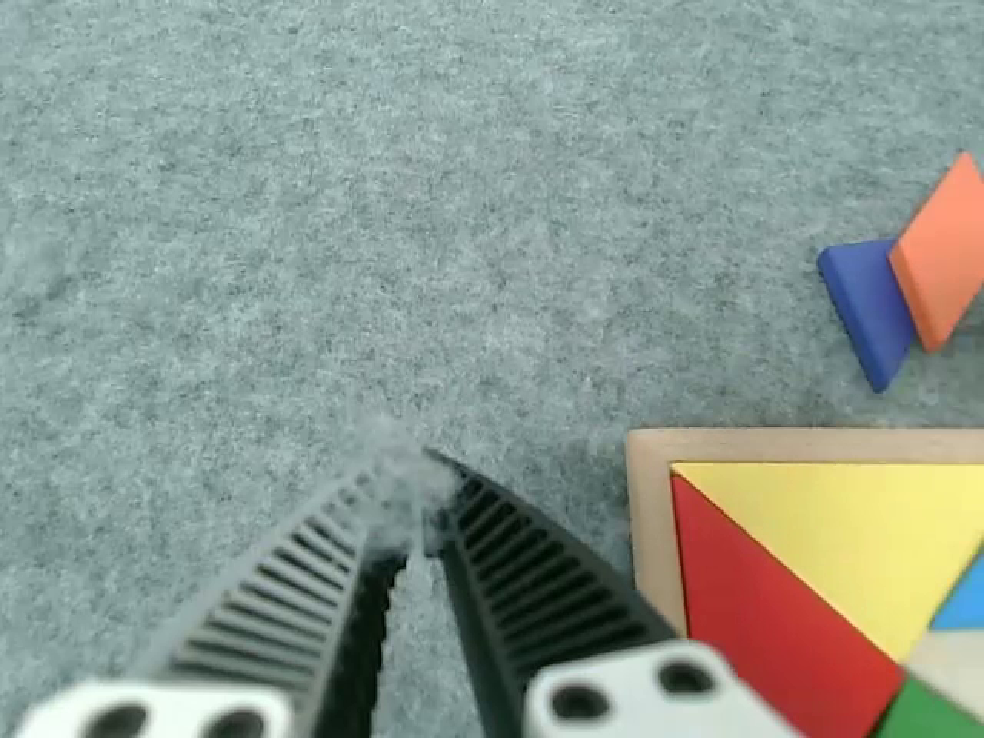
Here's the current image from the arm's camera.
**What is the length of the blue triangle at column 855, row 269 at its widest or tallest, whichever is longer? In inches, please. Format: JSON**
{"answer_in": 1.7}

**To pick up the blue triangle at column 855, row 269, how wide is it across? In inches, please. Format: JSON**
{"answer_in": 0.7}

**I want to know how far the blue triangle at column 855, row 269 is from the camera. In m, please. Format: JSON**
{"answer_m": 0.204}

